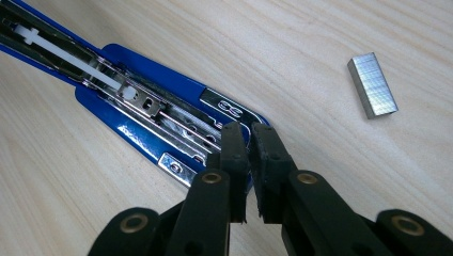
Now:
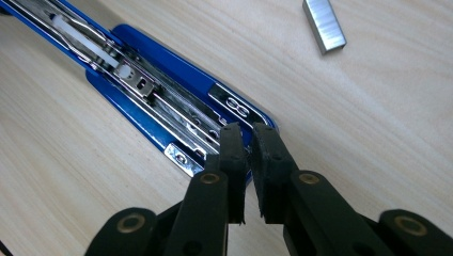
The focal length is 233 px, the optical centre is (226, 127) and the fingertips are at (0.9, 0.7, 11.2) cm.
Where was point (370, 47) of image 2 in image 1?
[422, 116]
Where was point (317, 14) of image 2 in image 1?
[366, 76]
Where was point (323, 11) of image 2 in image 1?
[372, 73]
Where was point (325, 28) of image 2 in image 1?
[374, 92]
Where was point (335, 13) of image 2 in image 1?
[385, 77]
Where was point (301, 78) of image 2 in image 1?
[344, 141]
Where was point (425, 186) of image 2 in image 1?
out of view
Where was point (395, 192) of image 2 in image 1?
out of view
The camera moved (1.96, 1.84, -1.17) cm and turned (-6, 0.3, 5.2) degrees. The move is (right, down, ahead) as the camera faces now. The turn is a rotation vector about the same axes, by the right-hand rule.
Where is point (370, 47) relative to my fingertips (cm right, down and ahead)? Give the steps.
Same point in image 1: (422, 116)
Lens distortion: small
Without the rotation = (422, 116) rotated by (6, -0.3, -5.2) degrees = (420, 74)
Shift in x = 420 - 370 = 50 px
Pixels from centre = 420 - 226 = 194 px
Depth = (focal length · move right - pixels from centre · move ahead) / shift = (233 · 1.96 - 194 · (-1.17)) / 50 = (456.68 - (-226.98)) / 50 = 683.66 / 50 = 13.7 cm
Right of the camera ≈ 8.6 cm
Down from the camera ≈ -4.8 cm
From the fingertips = (right, down, depth) - fingertips = (8.6, -4.8, 13.7) - (0.9, 0.7, 11.2) = (7.7, -5.5, 2.5) cm
Would closing now pinch that exact spot? no
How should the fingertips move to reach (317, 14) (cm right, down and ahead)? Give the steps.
Same point in image 1: (366, 76)
Lens distortion: small
Without the rotation = (366, 76) rotated by (6, -0.3, -5.2) degrees = (362, 37)
Shift in x = 362 - 317 = 45 px
Pixels from centre = 362 - 226 = 136 px
Depth = (focal length · move right - pixels from centre · move ahead) / shift = (233 · 1.96 - 136 · (-1.17)) / 45 = (456.68 - (-159.12)) / 45 = 615.8 / 45 = 13.7 cm
Right of the camera = (x - centre x) · depth / focal length = (317 - 226) · 13.7 / 233 = 5.4 cm
Down from the camera = (y - centre y) · depth / focal length = (14 - 127) · 13.7 / 233 = -6.6 cm
From the fingertips = (right, down, depth) - fingertips = (5.4, -6.6, 13.7) - (0.9, 0.7, 11.2) = (4.5, -7.3, 2.5) cm
Would closing now pinch that exact spot? no
